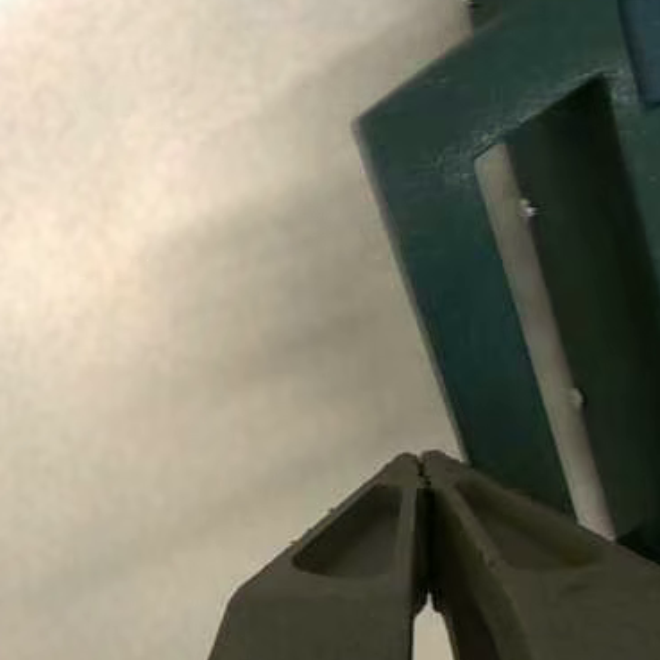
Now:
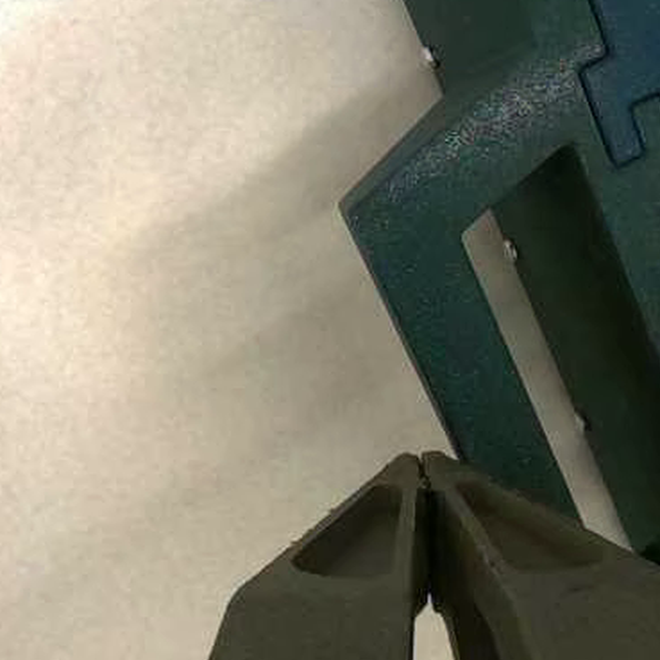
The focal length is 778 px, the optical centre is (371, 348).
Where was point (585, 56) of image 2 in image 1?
moved
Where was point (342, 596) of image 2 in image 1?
on the gripper
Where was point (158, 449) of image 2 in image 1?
hidden
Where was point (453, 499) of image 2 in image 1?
on the gripper
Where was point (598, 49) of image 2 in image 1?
moved
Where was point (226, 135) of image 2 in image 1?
out of view
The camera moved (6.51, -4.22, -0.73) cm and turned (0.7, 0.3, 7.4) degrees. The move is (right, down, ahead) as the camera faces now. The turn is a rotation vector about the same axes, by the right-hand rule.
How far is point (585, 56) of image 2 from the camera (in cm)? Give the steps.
Same point in image 1: it moved, so can't triangulate
Depth by eye: about 12.8 cm
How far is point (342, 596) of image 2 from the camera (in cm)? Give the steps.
Same point in image 1: it moves with the camera, so can't triangulate
Depth by eye: about 8.3 cm
